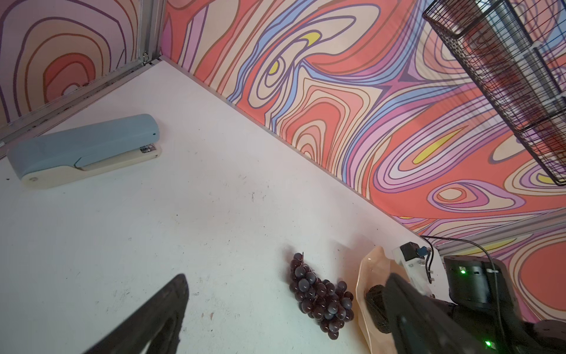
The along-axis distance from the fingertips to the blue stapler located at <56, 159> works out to 0.145 metres.
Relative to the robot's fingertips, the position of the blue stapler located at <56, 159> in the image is higher.
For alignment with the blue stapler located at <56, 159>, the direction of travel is left.
